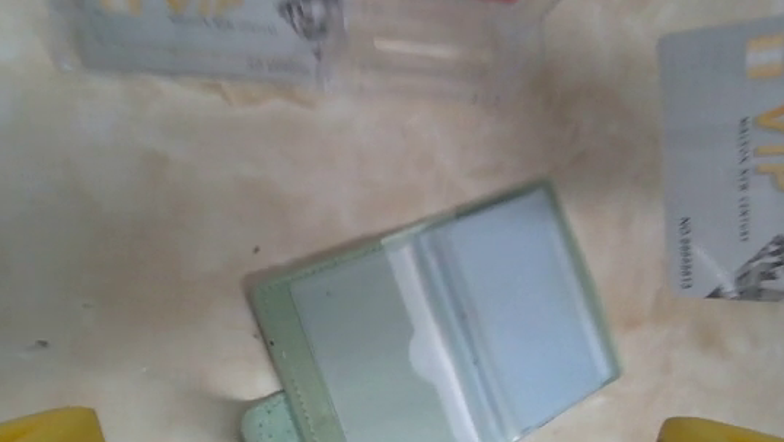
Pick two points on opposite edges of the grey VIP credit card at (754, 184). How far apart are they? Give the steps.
Physical size ≈ 8.3 cm
Edge pixels: (754, 21), (754, 299)
Size in the image = 299 − 21 = 278 px
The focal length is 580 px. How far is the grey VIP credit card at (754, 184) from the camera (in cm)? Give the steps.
Distance = focal length × physical size / size in the image = 580 × 8.3 / 278 = 17.3 cm
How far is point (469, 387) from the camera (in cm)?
23.8
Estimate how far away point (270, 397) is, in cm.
20.7
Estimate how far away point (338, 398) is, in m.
0.213
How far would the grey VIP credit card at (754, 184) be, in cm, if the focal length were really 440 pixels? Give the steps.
Distance = focal length × physical size / size in the image = 440 × 8.3 / 278 = 13.1 cm
